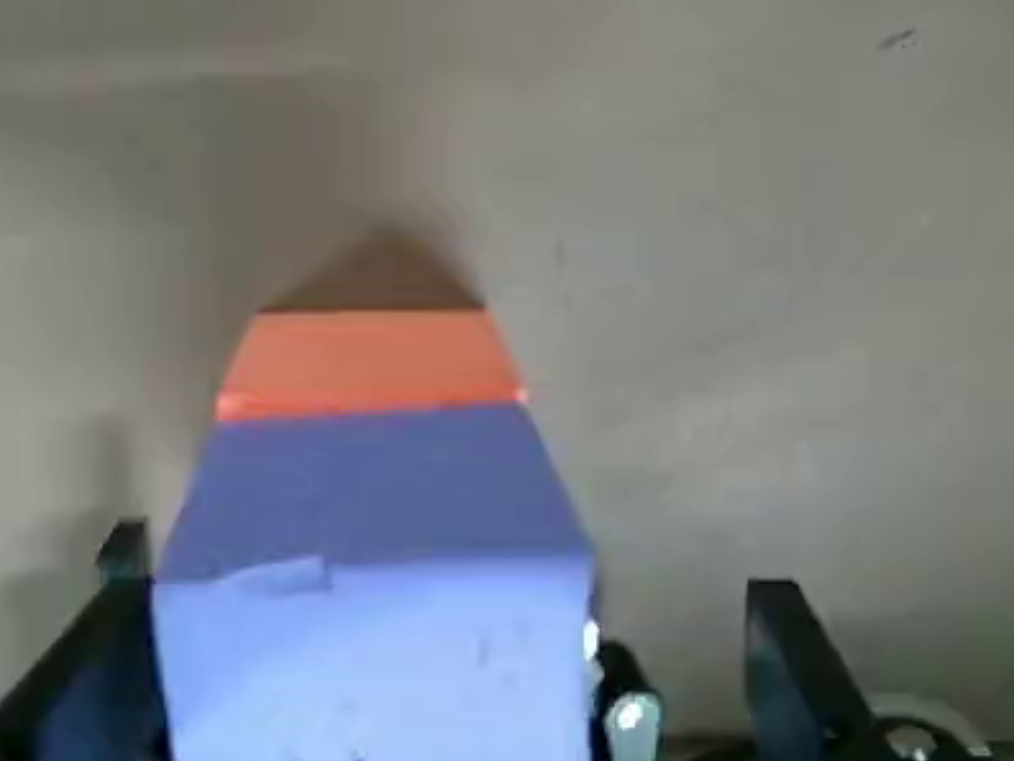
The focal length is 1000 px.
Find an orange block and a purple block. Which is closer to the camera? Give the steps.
Orange block: at (362, 362), depth ≈ 20.5 cm
Purple block: at (372, 593), depth ≈ 12.1 cm
Compare the depths: 12.1 < 20.5
Closer: purple block
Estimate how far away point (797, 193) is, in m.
0.261
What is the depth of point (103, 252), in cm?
23.7
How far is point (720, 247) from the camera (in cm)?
26.0
